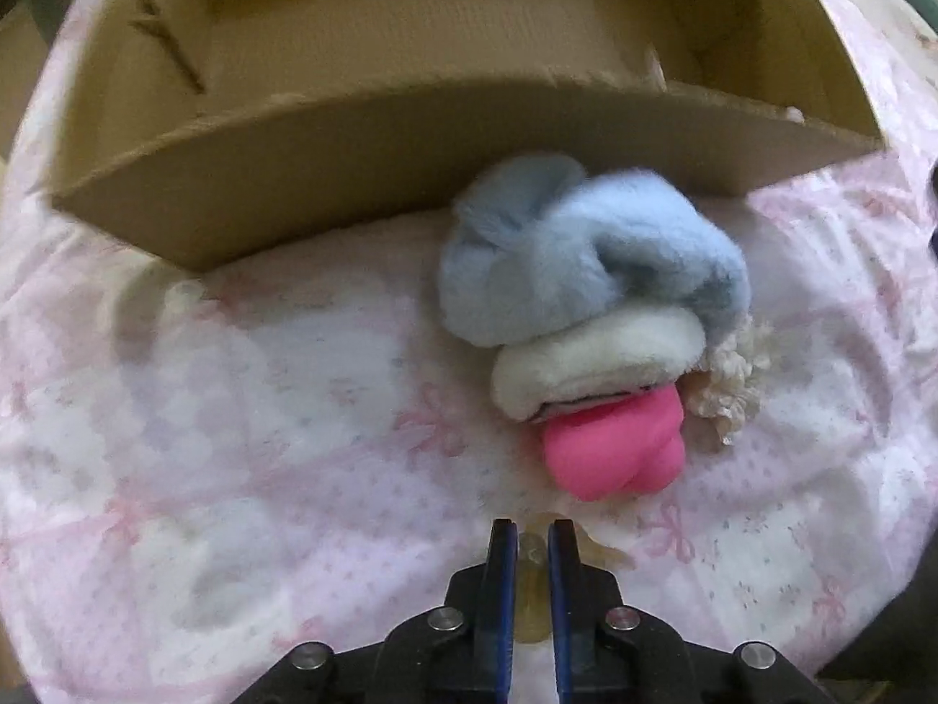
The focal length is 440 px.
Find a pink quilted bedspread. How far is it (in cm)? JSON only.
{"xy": [233, 466], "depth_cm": 12.2}
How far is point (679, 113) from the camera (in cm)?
9.8
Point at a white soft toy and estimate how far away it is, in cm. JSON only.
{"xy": [637, 345], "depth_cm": 10.4}
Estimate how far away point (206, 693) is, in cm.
9.5
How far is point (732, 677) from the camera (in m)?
0.060
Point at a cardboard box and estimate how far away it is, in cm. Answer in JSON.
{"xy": [269, 85], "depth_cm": 13.3}
